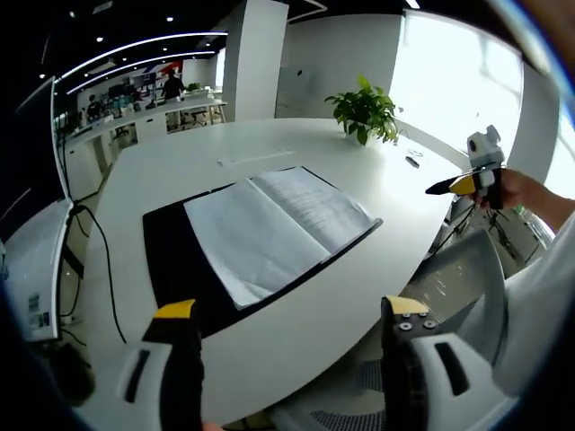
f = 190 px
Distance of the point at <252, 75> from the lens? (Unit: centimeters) Its depth is about 226.4 centimeters.
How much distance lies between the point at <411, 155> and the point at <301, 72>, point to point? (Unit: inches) I'd say 109.0 inches.
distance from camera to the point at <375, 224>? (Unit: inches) Around 16.6 inches.
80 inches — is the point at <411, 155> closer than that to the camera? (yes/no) Yes.
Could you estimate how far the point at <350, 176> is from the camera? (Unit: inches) 23.7 inches.
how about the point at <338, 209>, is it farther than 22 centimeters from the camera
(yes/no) Yes.
